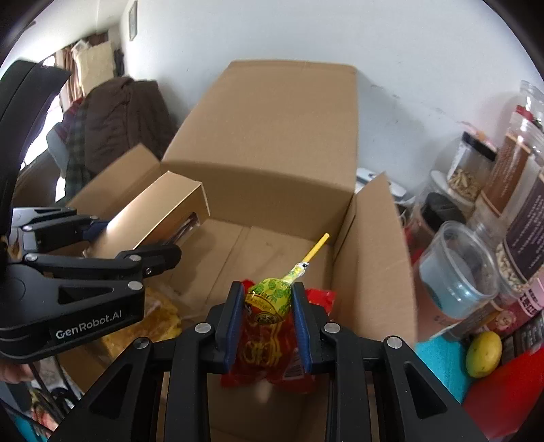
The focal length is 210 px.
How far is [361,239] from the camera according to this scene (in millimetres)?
146

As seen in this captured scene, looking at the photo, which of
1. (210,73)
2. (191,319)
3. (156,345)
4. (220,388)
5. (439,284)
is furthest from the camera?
(210,73)

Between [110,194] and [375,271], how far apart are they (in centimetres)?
24.4

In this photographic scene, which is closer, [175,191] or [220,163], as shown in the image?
[175,191]

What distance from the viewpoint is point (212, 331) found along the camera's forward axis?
0.072 metres

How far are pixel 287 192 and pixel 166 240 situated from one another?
132 millimetres

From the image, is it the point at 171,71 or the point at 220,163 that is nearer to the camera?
the point at 220,163

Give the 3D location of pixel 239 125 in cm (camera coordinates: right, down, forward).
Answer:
(-3.4, -12.9, 22.9)

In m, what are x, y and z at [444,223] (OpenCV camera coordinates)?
(0.153, -0.007, 0.133)

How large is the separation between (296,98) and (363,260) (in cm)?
22.3

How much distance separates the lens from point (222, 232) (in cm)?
26.4

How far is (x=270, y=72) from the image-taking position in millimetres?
259

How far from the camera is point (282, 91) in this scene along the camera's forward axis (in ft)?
0.789

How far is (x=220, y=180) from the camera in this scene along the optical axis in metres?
0.229

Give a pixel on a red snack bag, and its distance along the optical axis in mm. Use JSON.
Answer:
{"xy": [269, 354], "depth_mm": 138}

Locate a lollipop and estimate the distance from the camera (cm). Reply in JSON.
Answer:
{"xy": [272, 296], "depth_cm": 10.6}

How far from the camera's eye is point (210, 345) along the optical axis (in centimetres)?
6.9

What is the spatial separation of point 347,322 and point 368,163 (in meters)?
0.308

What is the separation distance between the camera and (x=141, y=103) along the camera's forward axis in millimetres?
515
